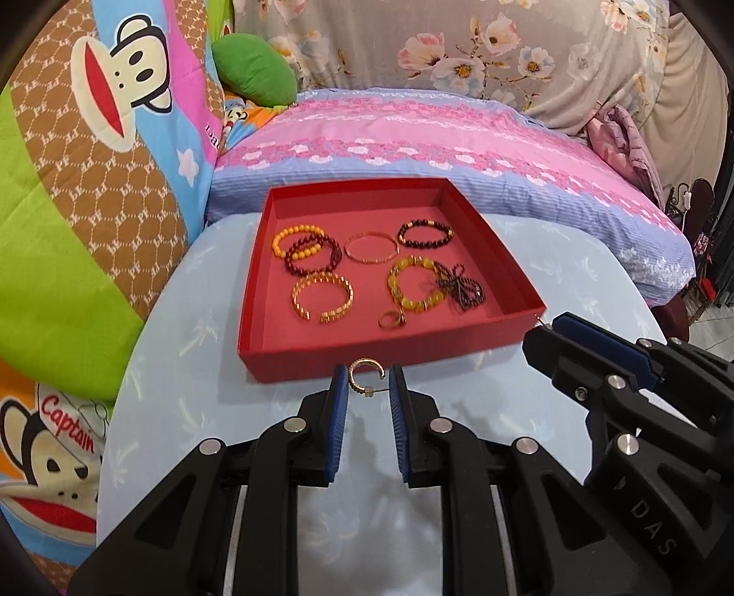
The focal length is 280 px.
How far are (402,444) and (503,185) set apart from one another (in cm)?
44.7

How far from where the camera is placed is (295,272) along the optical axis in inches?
11.46

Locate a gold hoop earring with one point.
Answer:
(366, 375)

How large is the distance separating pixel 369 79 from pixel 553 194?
2.888 ft

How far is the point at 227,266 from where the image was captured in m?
0.301

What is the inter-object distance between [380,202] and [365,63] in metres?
0.882

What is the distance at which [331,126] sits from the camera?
55.4 centimetres

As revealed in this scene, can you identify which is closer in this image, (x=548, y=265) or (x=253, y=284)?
(x=253, y=284)

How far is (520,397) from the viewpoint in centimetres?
20.0

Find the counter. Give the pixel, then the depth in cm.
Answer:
(183, 367), 21.2 cm

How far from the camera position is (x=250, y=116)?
0.560 metres

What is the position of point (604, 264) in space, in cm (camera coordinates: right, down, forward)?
(36.9, -5.2, 32.1)

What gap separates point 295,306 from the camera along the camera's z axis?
256 mm

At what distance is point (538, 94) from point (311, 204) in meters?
1.175

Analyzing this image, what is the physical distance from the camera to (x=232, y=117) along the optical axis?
503 millimetres

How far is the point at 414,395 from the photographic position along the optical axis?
9.6 centimetres

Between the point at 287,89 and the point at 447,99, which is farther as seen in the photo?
the point at 447,99

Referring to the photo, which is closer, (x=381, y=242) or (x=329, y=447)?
(x=329, y=447)

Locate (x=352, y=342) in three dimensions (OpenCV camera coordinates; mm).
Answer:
(-9, 29, 180)
